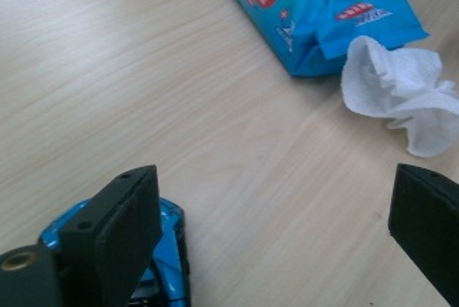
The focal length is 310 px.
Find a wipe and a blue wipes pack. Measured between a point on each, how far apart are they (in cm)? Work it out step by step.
Wipe: pixel (394, 88), depth: about 21.0 cm
Blue wipes pack: pixel (308, 24), depth: about 22.1 cm
Offset in the image plane: about 7.5 cm
Depth offset = 22.1 - 21.0 = 1.1 cm
Straight-line distance = sqrt(offset in the image plane^2 + depth offset^2) = sqrt(7.5^2 + 1.1^2) = 7.6 cm
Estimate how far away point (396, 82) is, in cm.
21.0
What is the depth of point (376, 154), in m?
0.224
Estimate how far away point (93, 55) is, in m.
0.233
